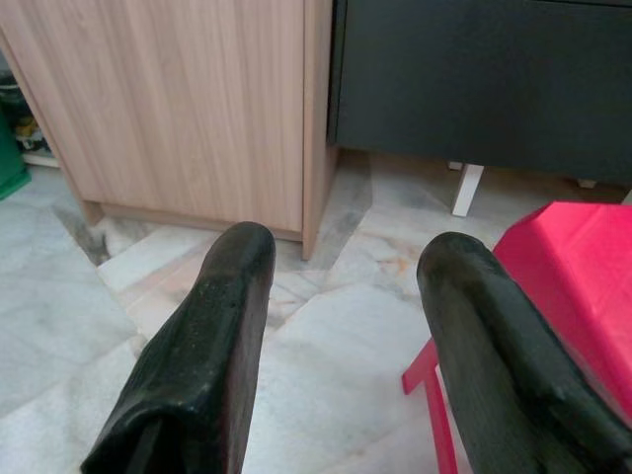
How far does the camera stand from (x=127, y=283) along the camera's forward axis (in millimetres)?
884

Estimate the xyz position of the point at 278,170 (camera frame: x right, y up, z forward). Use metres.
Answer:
(-0.077, 0.134, 0.796)

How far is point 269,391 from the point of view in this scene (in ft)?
2.350

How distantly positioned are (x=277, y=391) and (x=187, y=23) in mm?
640

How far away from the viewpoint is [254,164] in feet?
2.617

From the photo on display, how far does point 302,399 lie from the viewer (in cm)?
70.8

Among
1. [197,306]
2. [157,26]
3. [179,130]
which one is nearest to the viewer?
[197,306]

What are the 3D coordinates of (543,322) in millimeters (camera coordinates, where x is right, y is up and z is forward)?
(38, -14, 66)

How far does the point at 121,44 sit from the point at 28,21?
0.164m

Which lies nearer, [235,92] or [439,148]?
[235,92]

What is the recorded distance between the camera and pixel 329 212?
1093 millimetres

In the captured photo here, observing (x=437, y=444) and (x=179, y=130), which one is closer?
(x=437, y=444)

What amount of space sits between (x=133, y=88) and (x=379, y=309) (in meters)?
0.651

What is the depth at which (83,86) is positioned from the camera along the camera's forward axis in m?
0.747

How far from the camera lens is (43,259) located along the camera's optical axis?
3.051 ft

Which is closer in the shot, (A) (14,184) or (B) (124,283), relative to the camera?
(B) (124,283)

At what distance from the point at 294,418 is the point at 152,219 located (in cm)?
61.6

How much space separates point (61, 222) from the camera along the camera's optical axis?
102.2 centimetres

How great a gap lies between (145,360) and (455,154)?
90.7 cm

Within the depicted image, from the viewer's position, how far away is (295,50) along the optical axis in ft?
2.068

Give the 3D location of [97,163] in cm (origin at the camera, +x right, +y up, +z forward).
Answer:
(-48.4, 16.4, 87.3)

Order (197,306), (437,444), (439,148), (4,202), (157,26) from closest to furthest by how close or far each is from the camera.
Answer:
(197,306) < (437,444) < (157,26) < (439,148) < (4,202)

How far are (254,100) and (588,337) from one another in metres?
0.602
